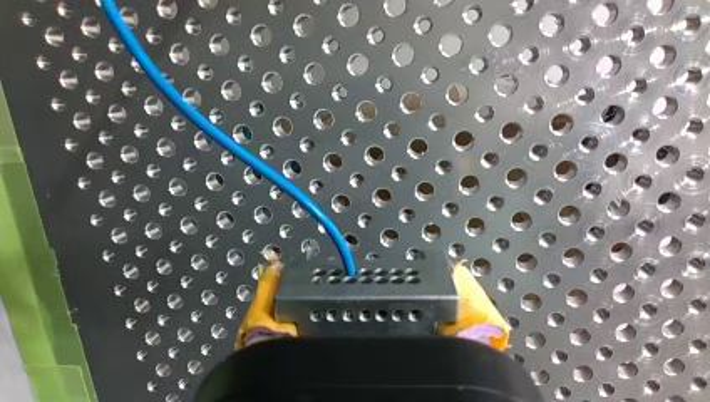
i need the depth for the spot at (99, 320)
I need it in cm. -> 28.2 centimeters
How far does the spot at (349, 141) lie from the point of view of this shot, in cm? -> 23.3 centimeters
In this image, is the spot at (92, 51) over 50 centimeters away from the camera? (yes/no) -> No
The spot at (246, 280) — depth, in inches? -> 10.2 inches
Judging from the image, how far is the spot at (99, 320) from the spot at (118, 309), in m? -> 0.015 meters
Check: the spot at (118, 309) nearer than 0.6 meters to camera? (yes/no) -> Yes
